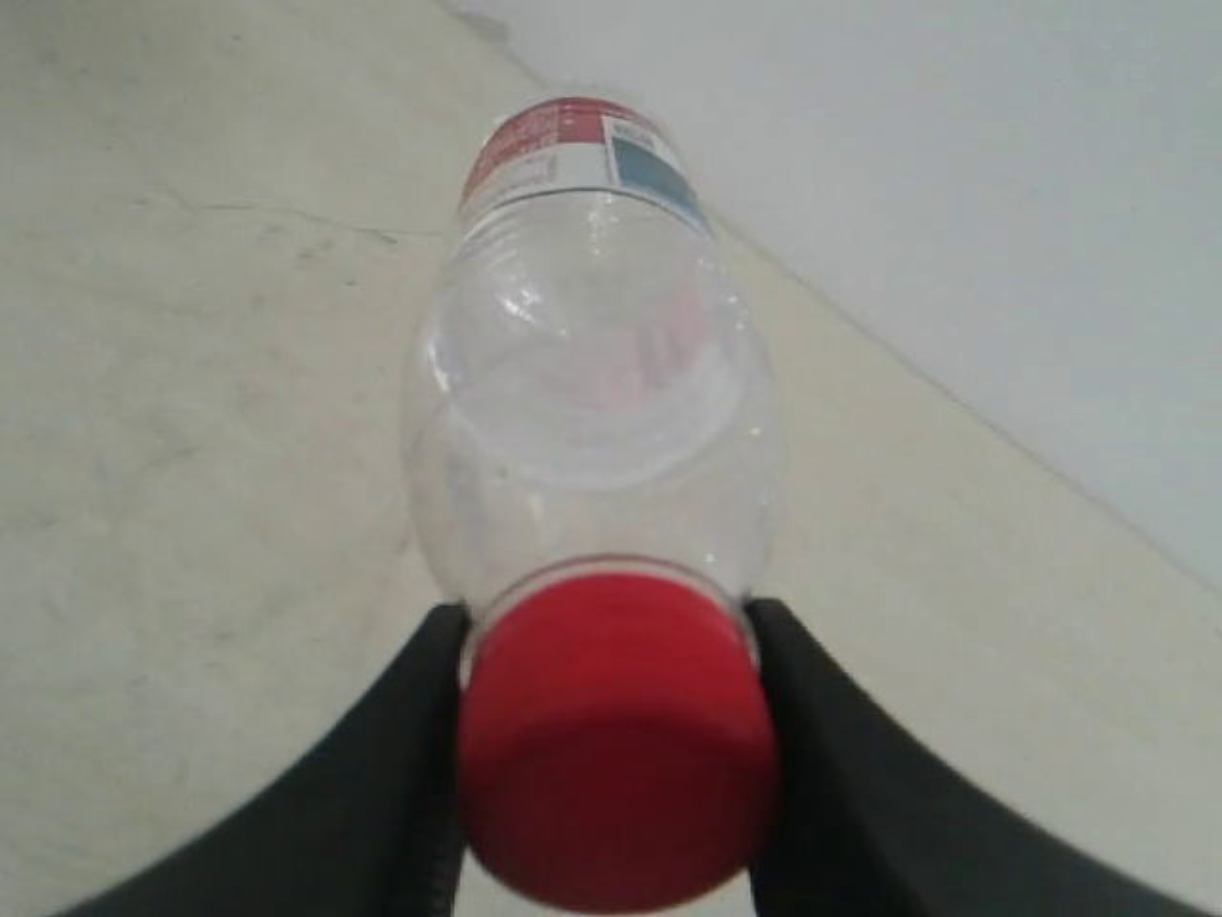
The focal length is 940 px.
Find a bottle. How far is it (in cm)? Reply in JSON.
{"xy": [631, 625], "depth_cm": 9.0}
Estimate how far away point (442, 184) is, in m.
0.352
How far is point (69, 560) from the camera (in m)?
0.236
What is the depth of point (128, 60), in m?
0.303
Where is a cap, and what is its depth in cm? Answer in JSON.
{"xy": [617, 740], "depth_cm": 8.4}
